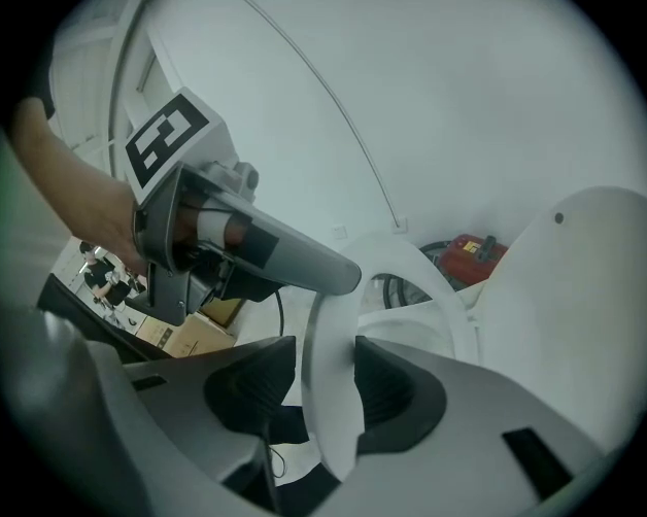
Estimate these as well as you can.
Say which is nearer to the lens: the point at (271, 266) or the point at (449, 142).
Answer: point at (271, 266)
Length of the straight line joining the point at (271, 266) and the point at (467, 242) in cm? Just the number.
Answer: 71.0
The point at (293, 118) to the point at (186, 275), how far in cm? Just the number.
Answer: 78.6
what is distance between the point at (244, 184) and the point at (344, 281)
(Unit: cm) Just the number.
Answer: 11.2
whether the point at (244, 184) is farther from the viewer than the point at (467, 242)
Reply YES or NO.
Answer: NO.
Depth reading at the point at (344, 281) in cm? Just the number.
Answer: 9.3
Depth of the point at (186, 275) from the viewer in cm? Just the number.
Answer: 8.3
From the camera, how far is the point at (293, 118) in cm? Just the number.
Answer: 55.0
